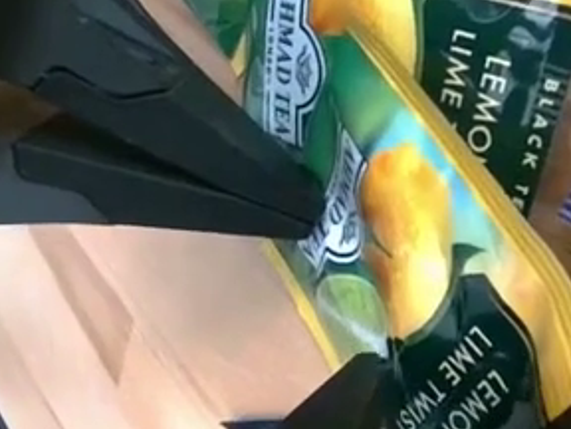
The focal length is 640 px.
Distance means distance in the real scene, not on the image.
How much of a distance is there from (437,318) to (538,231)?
0.83 inches

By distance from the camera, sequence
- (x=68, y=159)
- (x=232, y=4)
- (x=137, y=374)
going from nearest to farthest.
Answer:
(x=68, y=159) → (x=232, y=4) → (x=137, y=374)

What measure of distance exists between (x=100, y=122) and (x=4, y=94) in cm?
2.0

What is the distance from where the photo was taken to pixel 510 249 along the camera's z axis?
0.287ft

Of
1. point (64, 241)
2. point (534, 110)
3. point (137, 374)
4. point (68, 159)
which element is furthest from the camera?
point (64, 241)

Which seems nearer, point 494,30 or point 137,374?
point 494,30

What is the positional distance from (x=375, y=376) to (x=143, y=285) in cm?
12.6

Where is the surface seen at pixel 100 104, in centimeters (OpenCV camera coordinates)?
(-2.9, -1.8, 11.2)

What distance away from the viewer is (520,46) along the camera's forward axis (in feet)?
0.307

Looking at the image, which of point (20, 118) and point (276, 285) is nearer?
point (20, 118)

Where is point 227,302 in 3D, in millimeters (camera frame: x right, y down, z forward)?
(-14, 23, 169)

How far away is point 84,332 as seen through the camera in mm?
244

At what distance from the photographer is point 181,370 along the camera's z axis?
19.1cm

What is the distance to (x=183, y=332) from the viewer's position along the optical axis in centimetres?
18.8

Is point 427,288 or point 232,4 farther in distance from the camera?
point 232,4

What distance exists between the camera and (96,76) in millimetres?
110

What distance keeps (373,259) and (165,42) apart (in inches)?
1.97

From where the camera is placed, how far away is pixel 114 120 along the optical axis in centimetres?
11.4

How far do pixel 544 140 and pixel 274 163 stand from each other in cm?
5.0

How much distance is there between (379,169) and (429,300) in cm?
2.4

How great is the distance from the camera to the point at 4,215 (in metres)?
0.119

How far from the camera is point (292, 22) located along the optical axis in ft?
0.405

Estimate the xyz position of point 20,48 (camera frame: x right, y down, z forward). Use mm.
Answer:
(-39, -24, 105)
